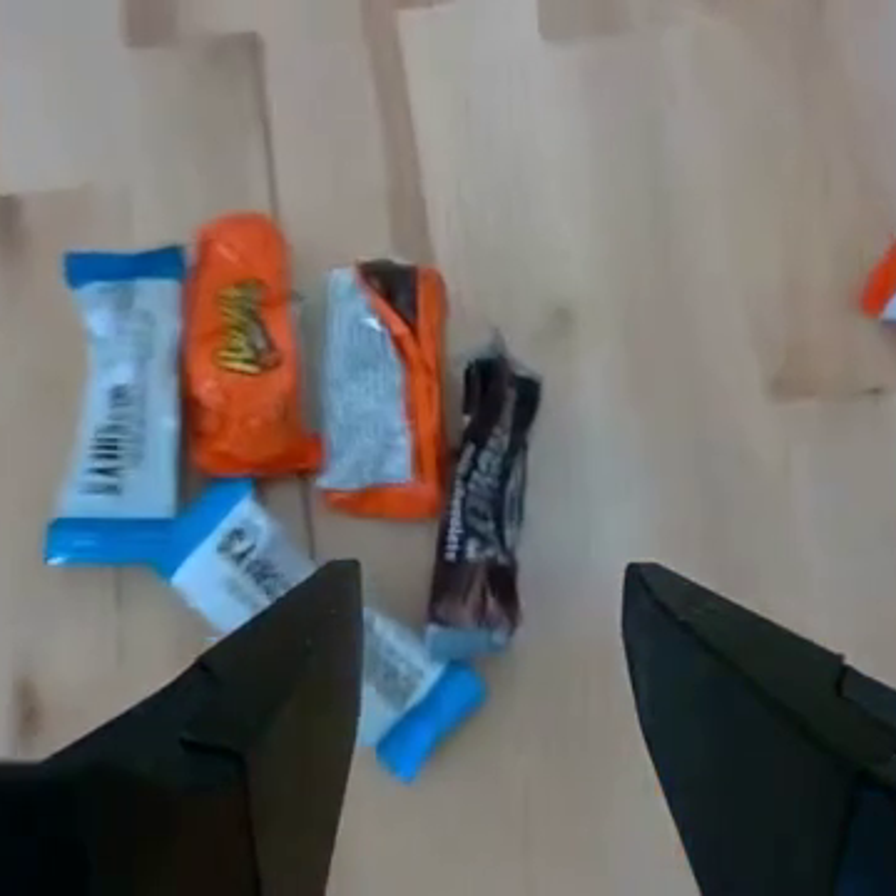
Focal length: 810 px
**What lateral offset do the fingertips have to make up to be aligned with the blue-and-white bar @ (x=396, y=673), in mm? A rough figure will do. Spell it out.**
Seventeen millimetres left.

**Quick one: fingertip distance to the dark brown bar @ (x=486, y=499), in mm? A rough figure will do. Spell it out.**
Ninety-nine millimetres.

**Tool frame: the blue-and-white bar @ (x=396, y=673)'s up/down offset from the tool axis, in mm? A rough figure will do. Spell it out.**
Sixty-six millimetres down.

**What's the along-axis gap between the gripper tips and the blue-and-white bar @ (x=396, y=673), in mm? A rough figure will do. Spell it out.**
Seventy-seven millimetres.

